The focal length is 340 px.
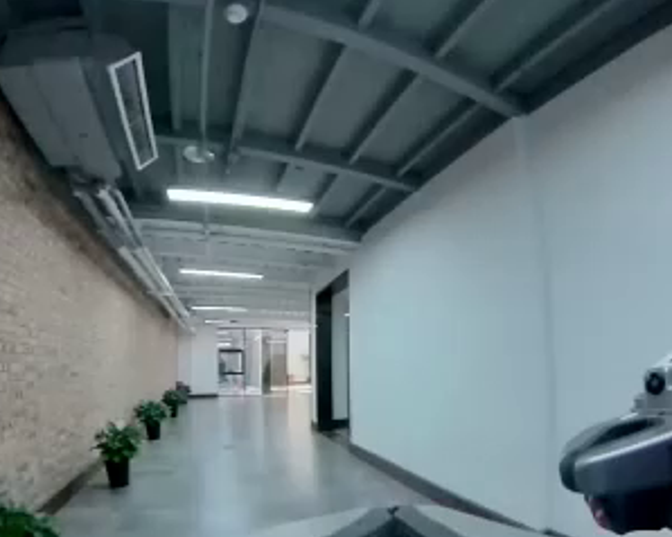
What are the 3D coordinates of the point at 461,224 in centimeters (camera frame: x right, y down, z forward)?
(107.8, -41.4, 287.3)

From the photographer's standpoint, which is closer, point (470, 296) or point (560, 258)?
point (560, 258)

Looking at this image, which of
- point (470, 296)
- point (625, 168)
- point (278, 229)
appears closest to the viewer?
point (625, 168)

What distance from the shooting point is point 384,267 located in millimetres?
3949

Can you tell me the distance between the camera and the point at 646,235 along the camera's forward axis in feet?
4.553

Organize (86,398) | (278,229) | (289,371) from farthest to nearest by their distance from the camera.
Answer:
(289,371)
(278,229)
(86,398)

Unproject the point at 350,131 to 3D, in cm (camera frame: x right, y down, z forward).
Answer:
(10.8, -122.2, 304.2)

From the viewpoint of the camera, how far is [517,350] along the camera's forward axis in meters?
2.064

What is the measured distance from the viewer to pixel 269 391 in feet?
16.249

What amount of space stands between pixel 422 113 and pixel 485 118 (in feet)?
1.756

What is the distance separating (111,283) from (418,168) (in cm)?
381.8

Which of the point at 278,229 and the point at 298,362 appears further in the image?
the point at 298,362

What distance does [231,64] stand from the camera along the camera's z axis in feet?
7.158

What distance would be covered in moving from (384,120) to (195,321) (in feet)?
12.955

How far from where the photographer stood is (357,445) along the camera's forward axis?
3.830 metres

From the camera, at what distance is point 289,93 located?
100.04 inches

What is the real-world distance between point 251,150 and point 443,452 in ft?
10.100

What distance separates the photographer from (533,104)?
7.492ft

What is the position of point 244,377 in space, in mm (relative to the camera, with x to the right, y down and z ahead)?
(-1430, 1616, 4986)

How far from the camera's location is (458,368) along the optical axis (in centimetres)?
254.0

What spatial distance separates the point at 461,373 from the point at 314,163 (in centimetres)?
226.3

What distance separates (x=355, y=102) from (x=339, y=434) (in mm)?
4199
